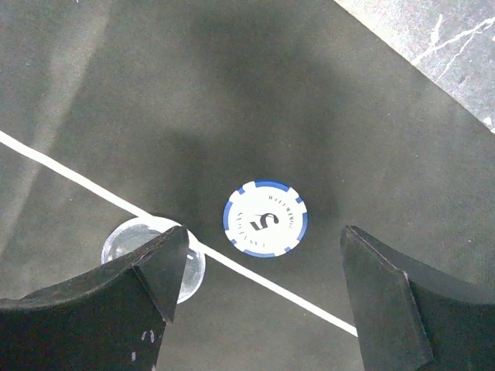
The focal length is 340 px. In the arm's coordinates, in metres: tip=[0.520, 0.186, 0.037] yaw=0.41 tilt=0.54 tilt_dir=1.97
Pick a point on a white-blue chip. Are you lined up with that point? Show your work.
White-blue chip: pixel (266, 216)
Going straight down, the gripper lands at: (263, 220)
Error right in the image ≈ 0.002 m
Error up in the image ≈ 0.001 m
Image right, in the arm's axes = (cos(yaw), sin(yaw)) = (cos(0.41), sin(0.41)) = (0.917, 0.399)
Image up, in the arm's axes = (-sin(yaw), cos(yaw)) = (-0.399, 0.917)
Move = error right × image right + error up × image up = 0.002 × (0.917, 0.399) + 0.001 × (-0.399, 0.917) = (0.001, 0.002) m
Goal = tip + move = (0.520, 0.186) + (0.001, 0.002) = (0.521, 0.188) m
Distance to move = √(0.001² + 0.002²) = 0.002 m
Lined up (within 0.02 m)? 0.002 < 0.02, so yes
